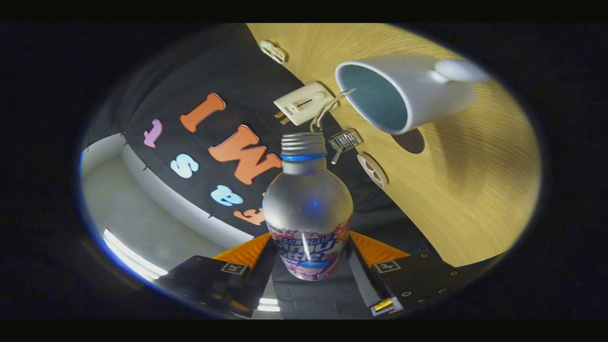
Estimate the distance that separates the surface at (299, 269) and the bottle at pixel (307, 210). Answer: 2.8 inches
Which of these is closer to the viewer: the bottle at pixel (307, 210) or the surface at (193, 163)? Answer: the bottle at pixel (307, 210)
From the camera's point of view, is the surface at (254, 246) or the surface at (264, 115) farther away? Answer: the surface at (264, 115)
